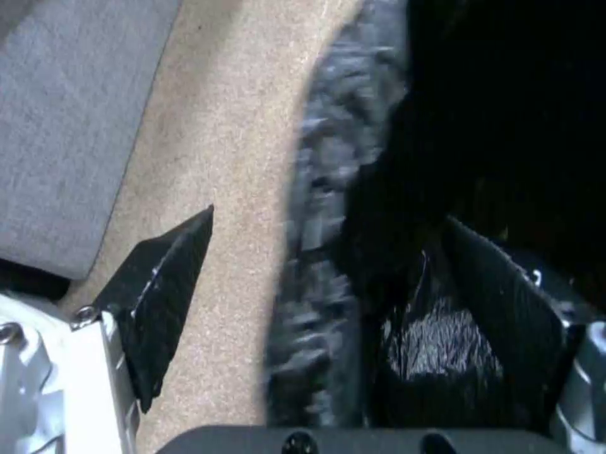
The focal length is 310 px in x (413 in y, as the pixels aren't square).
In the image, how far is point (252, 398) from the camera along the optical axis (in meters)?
0.319

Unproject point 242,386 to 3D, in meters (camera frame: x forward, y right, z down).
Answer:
(0.321, -0.063, 0.127)

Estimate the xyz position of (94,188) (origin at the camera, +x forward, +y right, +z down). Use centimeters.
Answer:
(35.1, -24.1, -3.2)

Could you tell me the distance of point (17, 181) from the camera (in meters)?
0.274

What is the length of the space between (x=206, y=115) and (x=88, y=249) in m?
0.186

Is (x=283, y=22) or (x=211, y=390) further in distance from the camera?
(x=283, y=22)

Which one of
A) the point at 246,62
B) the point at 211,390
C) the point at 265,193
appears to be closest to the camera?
the point at 211,390

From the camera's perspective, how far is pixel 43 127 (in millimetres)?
291

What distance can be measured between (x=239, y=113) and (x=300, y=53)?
0.102 m

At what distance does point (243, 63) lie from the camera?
0.420 meters

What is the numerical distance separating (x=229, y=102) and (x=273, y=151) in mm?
84

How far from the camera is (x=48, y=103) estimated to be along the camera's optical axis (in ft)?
0.964

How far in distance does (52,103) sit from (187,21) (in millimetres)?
219

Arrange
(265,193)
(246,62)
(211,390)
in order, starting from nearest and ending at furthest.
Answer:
(211,390)
(265,193)
(246,62)

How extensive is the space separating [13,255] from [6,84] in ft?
0.373

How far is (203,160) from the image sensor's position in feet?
1.281

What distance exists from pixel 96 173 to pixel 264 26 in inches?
10.19

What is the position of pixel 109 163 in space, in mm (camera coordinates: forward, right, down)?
(368, -234, -56)

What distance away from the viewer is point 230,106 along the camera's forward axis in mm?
407

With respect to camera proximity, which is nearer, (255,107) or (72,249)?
(72,249)

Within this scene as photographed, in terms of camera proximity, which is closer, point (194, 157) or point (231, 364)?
point (231, 364)

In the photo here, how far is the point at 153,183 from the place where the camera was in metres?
0.390

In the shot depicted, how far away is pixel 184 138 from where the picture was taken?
403 millimetres
